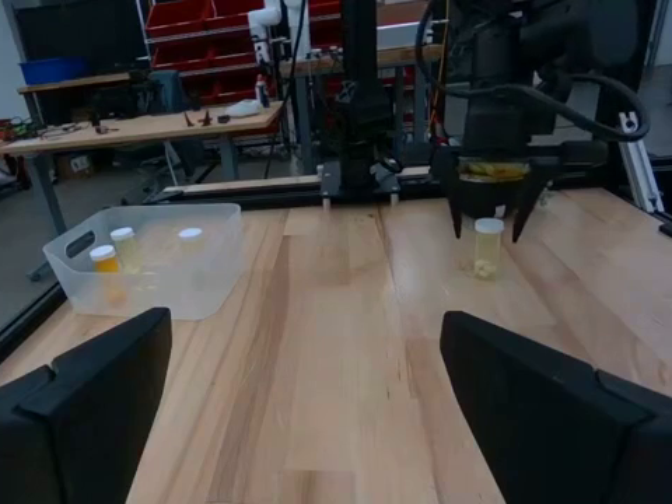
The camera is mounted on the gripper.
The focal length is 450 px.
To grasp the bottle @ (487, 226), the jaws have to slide right.
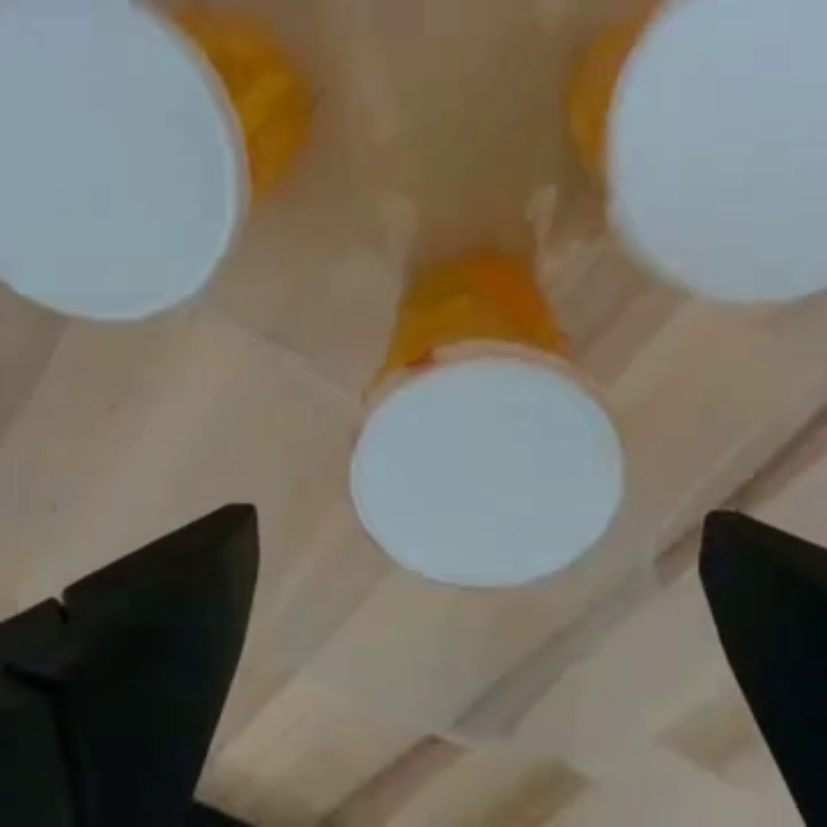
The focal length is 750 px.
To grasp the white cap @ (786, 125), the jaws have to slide right.
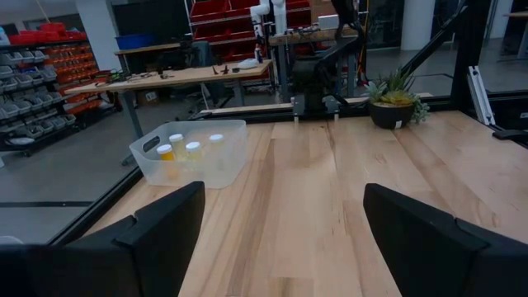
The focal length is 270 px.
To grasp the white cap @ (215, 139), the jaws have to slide left.
